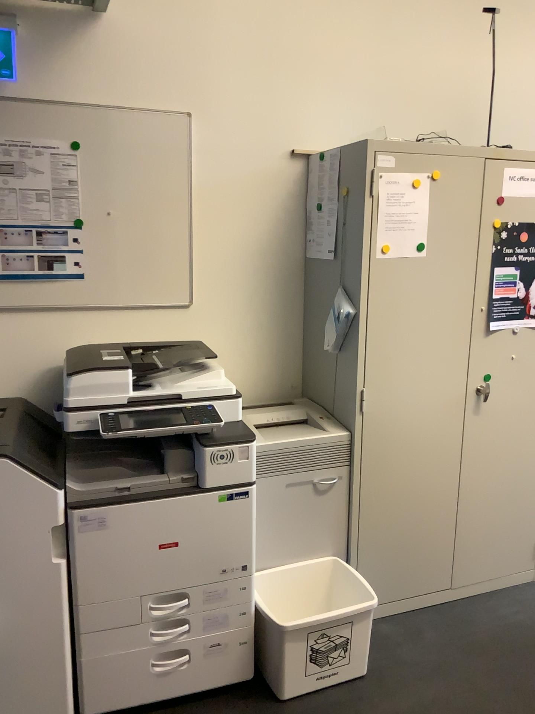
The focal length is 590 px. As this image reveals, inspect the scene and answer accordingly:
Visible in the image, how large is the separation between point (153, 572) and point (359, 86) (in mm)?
2102

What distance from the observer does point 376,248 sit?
7.09 ft

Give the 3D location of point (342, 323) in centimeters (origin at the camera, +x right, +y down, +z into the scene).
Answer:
(29, -10, 224)

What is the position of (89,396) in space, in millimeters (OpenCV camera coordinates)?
(-564, 149, 1888)

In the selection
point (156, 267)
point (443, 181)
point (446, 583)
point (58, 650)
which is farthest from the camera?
point (446, 583)

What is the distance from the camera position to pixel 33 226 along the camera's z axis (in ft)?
7.18

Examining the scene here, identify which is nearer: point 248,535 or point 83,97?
point 248,535

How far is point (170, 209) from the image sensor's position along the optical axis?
236cm

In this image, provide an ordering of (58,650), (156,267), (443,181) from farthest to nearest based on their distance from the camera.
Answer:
(156,267)
(443,181)
(58,650)

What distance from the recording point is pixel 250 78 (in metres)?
2.39

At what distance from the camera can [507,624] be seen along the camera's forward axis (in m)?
2.43

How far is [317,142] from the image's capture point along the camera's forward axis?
2.54 meters

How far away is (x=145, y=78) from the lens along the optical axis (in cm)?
224

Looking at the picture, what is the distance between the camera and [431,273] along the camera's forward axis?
2.26 m

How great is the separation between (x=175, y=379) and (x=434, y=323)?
1.03 meters

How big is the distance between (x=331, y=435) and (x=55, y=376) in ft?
3.60

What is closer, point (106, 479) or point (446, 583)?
point (106, 479)

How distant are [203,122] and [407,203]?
34.1 inches

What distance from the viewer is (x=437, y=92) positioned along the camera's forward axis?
2.70m

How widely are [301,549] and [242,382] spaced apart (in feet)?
2.47

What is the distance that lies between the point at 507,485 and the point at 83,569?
1804 millimetres

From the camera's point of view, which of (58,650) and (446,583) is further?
(446,583)

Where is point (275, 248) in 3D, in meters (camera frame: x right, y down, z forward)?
(0.04, -0.44, 2.56)
